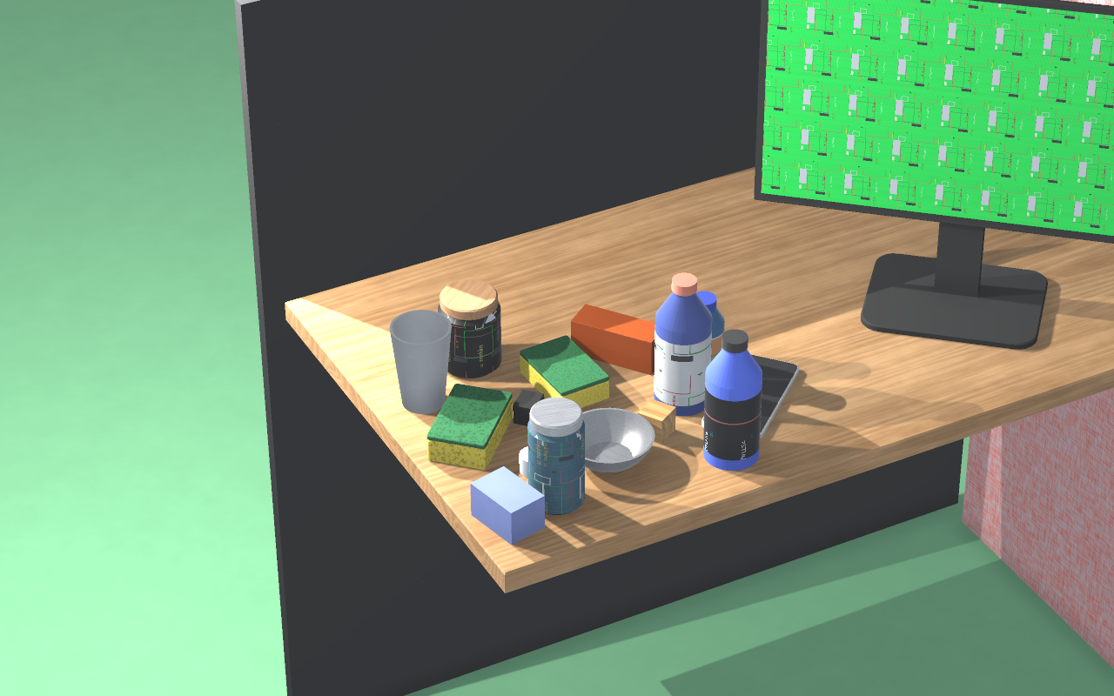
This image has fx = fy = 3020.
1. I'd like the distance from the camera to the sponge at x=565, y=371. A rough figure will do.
3.6 m
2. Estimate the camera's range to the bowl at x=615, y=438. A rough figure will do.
3.6 m
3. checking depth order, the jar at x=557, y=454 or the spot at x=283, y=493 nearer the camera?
The jar at x=557, y=454
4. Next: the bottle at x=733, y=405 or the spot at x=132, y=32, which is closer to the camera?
The bottle at x=733, y=405
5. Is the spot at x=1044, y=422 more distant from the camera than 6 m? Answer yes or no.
No
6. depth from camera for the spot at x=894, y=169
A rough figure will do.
3.7 m
